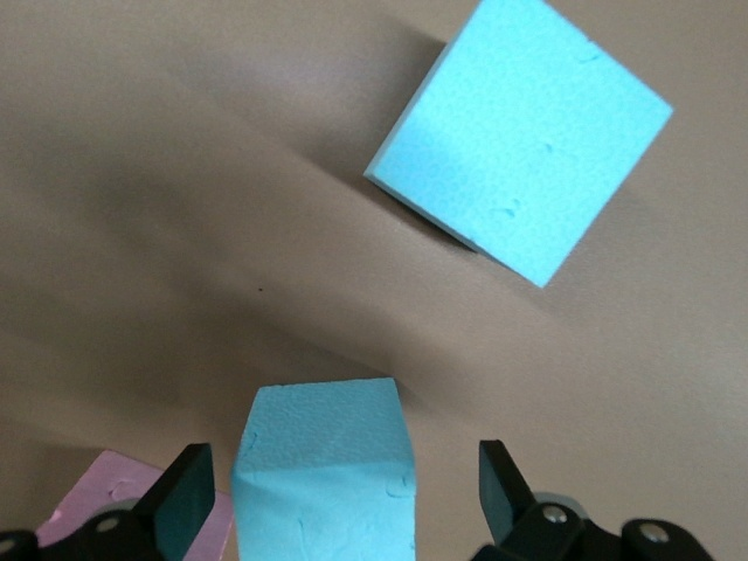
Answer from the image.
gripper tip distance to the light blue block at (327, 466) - 26mm
